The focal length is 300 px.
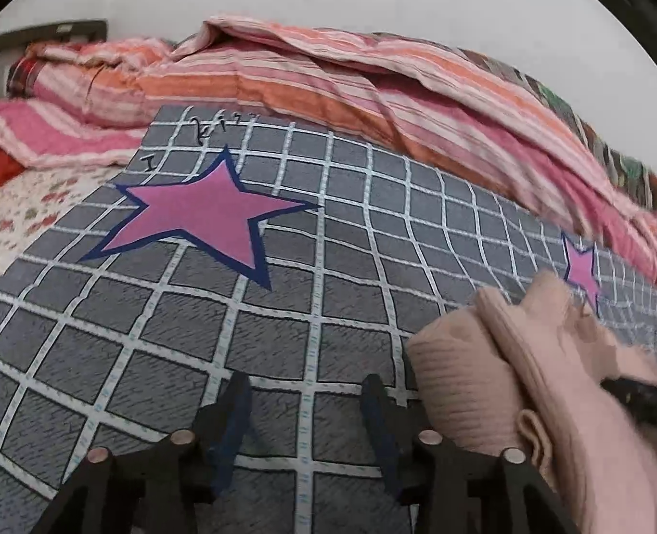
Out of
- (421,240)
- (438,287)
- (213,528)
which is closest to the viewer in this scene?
(213,528)

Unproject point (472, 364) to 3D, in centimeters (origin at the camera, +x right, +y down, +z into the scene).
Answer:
(5.9, 3.7, 10.5)

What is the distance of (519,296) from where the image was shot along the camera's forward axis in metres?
0.233

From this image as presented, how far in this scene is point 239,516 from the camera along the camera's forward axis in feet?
0.208

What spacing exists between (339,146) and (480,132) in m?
0.187

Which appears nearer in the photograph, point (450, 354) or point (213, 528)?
point (213, 528)

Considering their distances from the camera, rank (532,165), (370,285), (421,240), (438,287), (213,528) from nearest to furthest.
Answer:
(213,528)
(370,285)
(438,287)
(421,240)
(532,165)

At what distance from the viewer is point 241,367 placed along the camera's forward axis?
0.361ft

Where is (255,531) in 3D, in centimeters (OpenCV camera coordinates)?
(-2.1, 7.9, 6.0)

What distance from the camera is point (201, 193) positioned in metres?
0.227

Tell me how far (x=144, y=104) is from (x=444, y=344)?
446mm

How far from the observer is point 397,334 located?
14.8cm

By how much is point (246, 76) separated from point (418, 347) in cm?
36.0

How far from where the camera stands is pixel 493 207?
0.307 meters

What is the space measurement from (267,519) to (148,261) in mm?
144

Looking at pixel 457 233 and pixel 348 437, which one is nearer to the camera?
pixel 348 437

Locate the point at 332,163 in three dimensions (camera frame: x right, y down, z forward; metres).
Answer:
(0.005, -0.103, 0.283)

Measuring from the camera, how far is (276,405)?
100 millimetres

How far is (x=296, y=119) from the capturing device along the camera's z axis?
32.5cm

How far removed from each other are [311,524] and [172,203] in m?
0.224

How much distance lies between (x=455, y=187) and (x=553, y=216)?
189 mm

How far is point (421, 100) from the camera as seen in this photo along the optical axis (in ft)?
1.022

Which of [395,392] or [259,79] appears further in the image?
[259,79]
